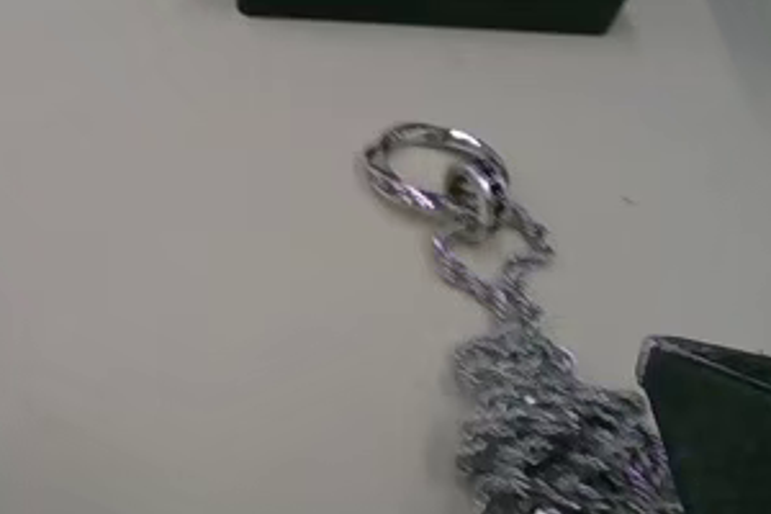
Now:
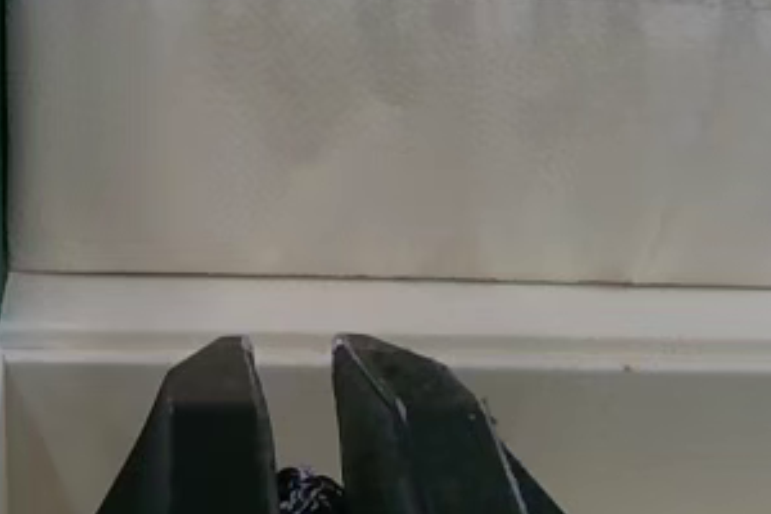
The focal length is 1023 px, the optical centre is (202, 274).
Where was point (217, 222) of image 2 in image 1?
out of view
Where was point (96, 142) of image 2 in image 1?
out of view
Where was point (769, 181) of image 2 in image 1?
out of view
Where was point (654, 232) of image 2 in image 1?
out of view
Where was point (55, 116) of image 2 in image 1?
out of view
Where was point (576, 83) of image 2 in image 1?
out of view
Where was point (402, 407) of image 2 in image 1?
on the gripper
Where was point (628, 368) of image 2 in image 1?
out of view
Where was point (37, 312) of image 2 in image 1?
out of view
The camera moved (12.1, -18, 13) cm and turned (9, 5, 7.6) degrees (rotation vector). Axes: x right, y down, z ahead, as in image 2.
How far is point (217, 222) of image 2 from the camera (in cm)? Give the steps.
Match in image 1: out of view, so can't triangulate
Depth by eye ≈ 15.7 cm
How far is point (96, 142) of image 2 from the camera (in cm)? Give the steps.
Match in image 1: out of view, so can't triangulate
Depth by eye ≈ 15.1 cm
